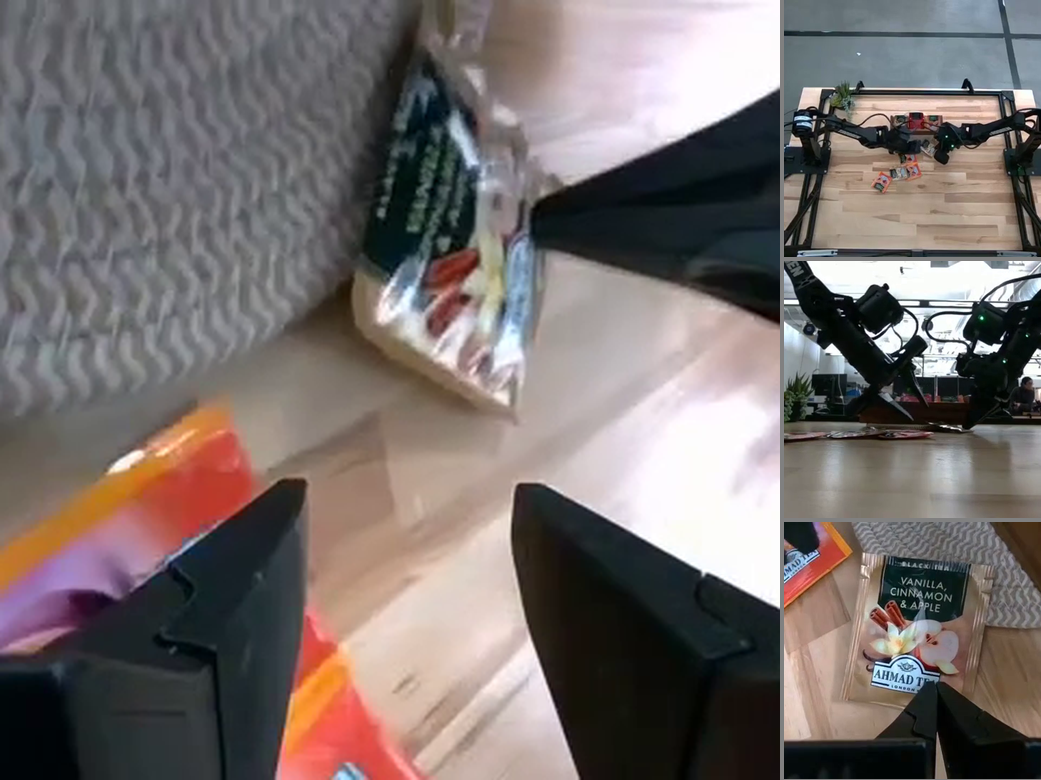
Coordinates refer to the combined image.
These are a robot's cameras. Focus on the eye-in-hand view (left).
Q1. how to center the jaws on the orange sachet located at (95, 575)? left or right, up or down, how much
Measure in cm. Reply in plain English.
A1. Adjust 4.9 centimetres left and 0.5 centimetres down.

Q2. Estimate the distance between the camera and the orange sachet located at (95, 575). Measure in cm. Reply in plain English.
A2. About 10.3 centimetres from the camera.

